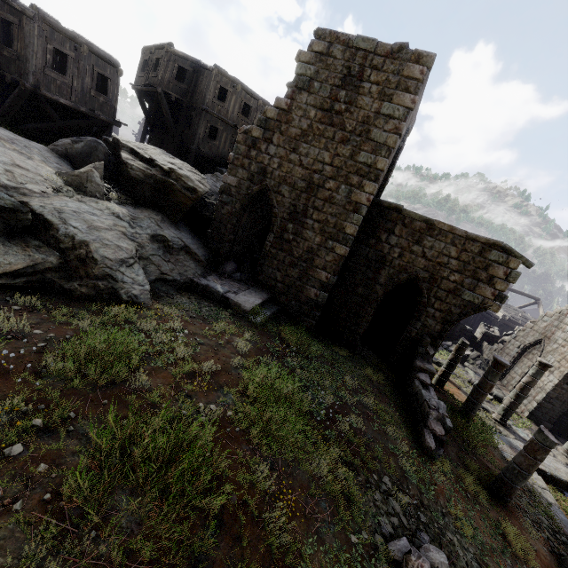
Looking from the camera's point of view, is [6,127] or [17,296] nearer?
[17,296]

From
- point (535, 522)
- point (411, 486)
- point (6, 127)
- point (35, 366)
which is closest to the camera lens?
point (35, 366)

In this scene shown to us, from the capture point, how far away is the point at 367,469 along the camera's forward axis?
6430mm

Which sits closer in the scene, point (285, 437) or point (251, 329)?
point (285, 437)

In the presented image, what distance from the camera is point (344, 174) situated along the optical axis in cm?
1056

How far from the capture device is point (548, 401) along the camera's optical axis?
53.9 ft

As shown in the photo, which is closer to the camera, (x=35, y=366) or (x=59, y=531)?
(x=59, y=531)

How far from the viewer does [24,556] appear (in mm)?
2670

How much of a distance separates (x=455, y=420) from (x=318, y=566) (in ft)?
30.7

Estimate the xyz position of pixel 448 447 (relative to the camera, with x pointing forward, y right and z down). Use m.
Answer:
(9.47, 5.49, 5.46)

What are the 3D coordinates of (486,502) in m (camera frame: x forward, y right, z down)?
(8.08, 5.77, 6.22)

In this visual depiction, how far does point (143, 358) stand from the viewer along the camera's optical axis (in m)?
5.87

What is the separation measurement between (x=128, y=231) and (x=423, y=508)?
10999 millimetres

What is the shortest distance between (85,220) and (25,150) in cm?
458

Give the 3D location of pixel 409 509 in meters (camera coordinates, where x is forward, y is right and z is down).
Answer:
(6.11, 2.70, 4.86)

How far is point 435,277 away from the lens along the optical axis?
11195 mm

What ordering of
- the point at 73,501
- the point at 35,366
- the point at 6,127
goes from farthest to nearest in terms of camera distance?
the point at 6,127
the point at 35,366
the point at 73,501

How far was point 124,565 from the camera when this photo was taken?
9.77ft

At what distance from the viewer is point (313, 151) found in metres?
10.8

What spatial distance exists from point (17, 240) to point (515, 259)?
15095 millimetres

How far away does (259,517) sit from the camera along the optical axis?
4.07m

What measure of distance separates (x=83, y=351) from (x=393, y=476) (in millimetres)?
7126

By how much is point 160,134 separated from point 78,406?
2559cm
